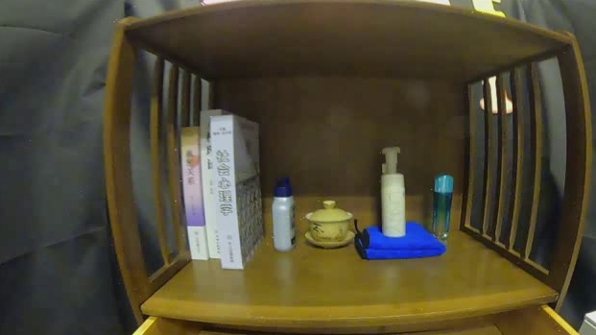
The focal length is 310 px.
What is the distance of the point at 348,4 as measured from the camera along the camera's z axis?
0.937 ft

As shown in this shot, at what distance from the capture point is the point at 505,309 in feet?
0.879

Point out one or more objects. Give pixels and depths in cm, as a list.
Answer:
- saucer (330, 245): 51.2 cm
- teal bottle (443, 204): 51.3 cm
- small white bottle (284, 215): 50.2 cm
- folded blue cloth (399, 243): 47.5 cm
- pump bottle (393, 193): 53.4 cm

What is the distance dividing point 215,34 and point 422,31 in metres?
0.254

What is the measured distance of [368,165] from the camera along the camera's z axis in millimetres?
618

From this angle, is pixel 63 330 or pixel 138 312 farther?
pixel 63 330

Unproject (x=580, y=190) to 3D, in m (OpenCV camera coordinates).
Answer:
(0.325, 0.010, 0.255)

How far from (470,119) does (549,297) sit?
429 mm

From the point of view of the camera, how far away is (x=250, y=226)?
0.505 m

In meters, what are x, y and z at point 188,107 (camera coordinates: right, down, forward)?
(-0.179, -0.118, 0.492)

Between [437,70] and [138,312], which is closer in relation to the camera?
[138,312]

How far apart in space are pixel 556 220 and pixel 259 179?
105.5 centimetres

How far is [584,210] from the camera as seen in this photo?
0.818 feet

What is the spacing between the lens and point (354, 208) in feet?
2.038

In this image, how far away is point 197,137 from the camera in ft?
1.542

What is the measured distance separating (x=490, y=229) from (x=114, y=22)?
1.367m

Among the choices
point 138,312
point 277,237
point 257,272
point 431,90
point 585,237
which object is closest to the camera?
point 138,312

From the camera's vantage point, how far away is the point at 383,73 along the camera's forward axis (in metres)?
0.568
